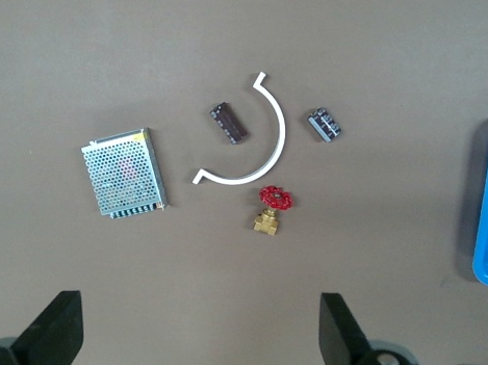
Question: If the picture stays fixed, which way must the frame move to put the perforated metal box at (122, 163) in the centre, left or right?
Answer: Left.

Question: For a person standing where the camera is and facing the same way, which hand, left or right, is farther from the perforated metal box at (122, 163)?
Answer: Right.

